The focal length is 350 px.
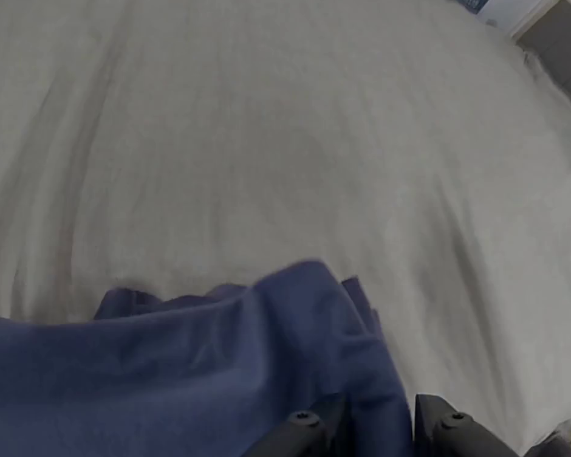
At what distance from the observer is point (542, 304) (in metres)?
0.318

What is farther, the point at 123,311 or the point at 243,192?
the point at 243,192

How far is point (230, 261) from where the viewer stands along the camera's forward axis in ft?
0.697

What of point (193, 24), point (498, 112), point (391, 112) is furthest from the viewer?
point (498, 112)

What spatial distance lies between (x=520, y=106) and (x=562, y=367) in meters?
0.573

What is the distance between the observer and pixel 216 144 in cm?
24.9

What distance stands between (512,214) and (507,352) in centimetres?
19.8

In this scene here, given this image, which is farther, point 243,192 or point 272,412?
point 243,192

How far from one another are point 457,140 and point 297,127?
0.777 feet

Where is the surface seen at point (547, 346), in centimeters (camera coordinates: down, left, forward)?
(13.5, -28.5, 29.0)

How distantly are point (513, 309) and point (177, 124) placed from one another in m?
0.356

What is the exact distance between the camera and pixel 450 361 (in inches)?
9.34

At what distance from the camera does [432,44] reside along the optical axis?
1.775ft

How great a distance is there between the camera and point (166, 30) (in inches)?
11.30

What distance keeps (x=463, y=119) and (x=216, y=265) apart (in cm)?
41.2

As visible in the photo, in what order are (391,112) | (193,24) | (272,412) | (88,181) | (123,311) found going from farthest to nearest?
(391,112) → (193,24) → (88,181) → (123,311) → (272,412)

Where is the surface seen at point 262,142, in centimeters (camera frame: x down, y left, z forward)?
(-6.6, 2.0, 26.7)

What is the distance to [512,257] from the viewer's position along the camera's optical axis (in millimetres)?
333

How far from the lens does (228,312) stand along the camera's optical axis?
160 mm

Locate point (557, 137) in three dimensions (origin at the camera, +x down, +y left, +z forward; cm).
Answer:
(-23.3, -62.4, 61.7)

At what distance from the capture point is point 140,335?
0.485 feet

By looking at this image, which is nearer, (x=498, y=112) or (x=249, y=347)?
(x=249, y=347)

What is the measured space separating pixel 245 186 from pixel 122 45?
0.572 feet
